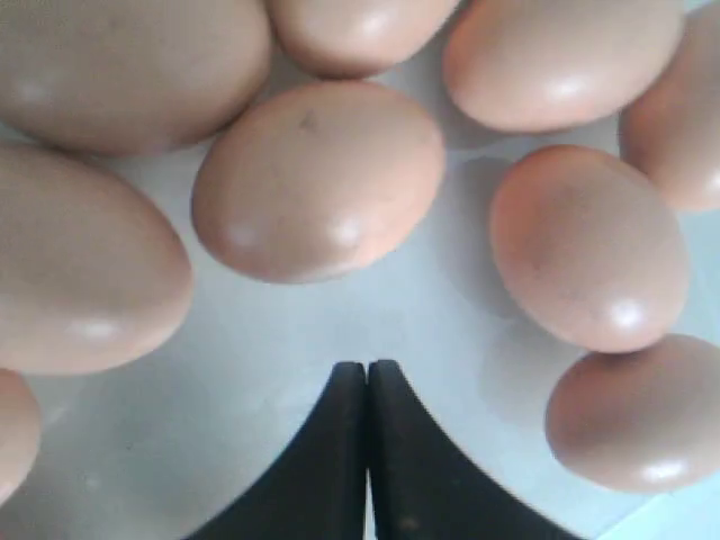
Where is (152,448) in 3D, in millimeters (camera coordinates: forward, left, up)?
(152, 56, -54)

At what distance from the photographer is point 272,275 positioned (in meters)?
0.118

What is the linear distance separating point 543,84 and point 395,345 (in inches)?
3.34

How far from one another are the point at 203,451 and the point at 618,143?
145 millimetres

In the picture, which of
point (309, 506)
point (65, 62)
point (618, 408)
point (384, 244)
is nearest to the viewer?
point (309, 506)

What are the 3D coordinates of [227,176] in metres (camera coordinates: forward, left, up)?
(0.110, 0.026, 0.014)

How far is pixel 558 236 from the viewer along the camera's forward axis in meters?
0.129

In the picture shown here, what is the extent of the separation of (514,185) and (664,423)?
69mm

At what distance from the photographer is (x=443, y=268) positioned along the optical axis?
16.8 cm

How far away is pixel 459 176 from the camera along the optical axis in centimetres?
16.5

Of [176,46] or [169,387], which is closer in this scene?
[176,46]

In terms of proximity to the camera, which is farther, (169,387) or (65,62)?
(169,387)

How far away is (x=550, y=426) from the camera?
158mm

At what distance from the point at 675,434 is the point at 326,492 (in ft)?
0.348

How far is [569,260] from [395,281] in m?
0.052

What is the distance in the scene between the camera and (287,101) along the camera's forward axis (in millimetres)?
113

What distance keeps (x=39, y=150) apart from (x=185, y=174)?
0.040 m

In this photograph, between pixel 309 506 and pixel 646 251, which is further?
pixel 646 251

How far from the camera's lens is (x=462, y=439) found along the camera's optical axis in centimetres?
17.8

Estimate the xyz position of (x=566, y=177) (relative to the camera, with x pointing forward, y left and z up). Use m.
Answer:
(0.132, -0.049, 0.017)

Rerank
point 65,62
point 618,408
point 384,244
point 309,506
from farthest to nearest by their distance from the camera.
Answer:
point 618,408, point 384,244, point 65,62, point 309,506

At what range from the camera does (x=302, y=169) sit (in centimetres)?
10.8

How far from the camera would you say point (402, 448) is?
0.082 m
